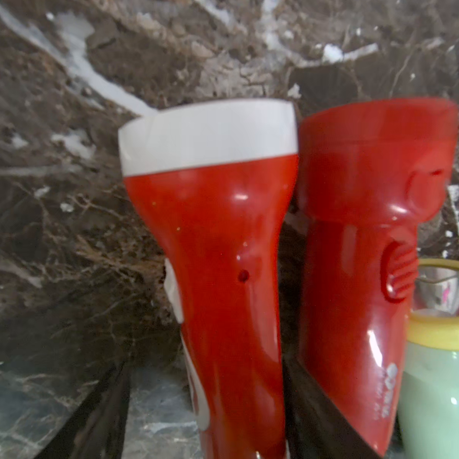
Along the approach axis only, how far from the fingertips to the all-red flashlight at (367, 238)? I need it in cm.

1.0 centimetres.

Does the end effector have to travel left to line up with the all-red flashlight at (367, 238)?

No.

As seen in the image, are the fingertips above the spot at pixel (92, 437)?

Yes.

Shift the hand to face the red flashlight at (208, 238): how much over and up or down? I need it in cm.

0.1 centimetres right, 5.9 centimetres up.

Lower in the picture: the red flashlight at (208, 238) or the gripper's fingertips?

The gripper's fingertips.

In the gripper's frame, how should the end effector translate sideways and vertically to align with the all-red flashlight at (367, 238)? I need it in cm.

5.3 centimetres right, 4.8 centimetres up.

